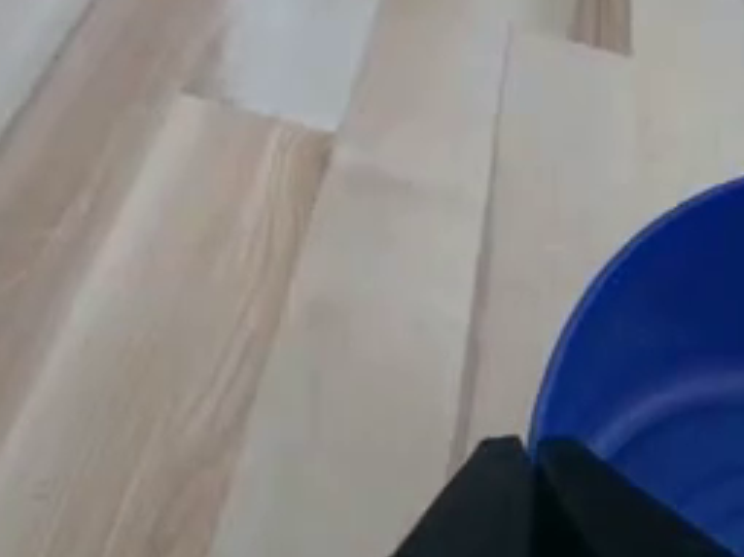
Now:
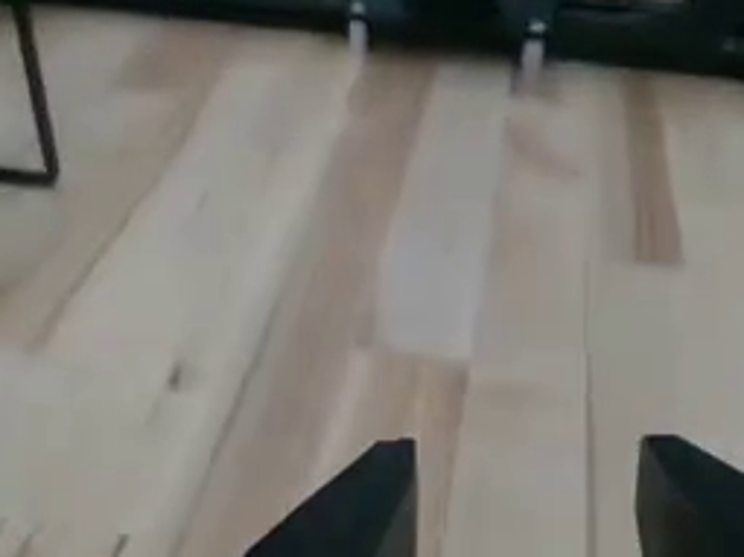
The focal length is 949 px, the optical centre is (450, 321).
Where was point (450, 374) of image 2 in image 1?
[309, 148]
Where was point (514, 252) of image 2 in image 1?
out of view
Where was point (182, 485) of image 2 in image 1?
out of view
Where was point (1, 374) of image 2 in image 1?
out of view
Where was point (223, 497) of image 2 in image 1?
out of view
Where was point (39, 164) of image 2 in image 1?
out of view
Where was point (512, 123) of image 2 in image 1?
out of view
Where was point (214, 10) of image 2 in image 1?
out of view
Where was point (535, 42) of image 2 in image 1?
out of view
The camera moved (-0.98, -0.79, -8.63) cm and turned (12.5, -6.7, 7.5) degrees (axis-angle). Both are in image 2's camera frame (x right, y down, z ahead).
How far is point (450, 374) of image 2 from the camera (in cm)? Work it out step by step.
Same point in image 1: (309, 148)
Lens distortion: small
With the camera's turn undone = (309, 148) rotated by (-12.5, 6.7, -7.5) degrees = (415, 369)
Shift in x = 415 - 450 = -35 px
Pixels from centre = 415 - 450 = -35 px
Depth = (focal length · move right - pixels from centre · move ahead) / shift = (949 · (-0.98) - (-35) · (-8.63)) / (-35) = (-930.02 - 302.05) / (-35) = -1232.07 / (-35) = 35.2 cm
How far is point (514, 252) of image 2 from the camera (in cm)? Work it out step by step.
Same point in image 1: out of view, so can't triangulate
Depth by eye ≈ 42.5 cm
